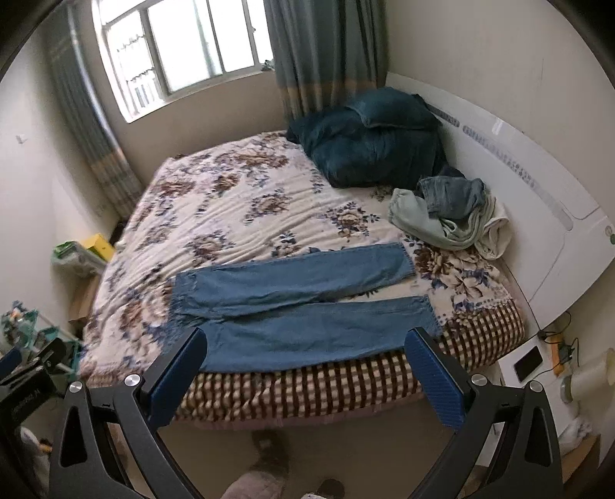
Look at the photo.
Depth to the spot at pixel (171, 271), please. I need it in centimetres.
Maybe 72.2cm.
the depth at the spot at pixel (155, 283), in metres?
Around 0.702m.
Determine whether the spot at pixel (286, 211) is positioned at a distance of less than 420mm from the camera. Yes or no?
no
